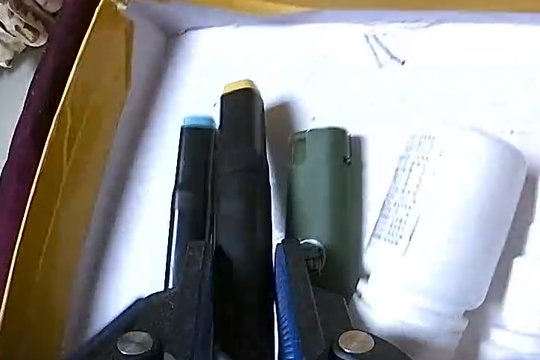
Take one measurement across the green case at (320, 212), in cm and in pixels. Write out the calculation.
Physical size ≈ 2.2 cm
Edge pixels: (286, 212), (361, 212)
Size in the image = 361 - 286 = 75 px
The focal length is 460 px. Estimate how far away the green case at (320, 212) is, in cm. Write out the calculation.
Depth = focal length × physical size / size in the image = 460 × 2.2 / 75 = 13.5 cm
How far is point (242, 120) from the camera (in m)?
0.145
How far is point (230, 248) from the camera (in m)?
0.120
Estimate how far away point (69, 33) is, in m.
0.254
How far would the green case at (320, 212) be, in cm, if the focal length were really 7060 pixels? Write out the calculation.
Depth = focal length × physical size / size in the image = 7060 × 2.2 / 75 = 207.1 cm
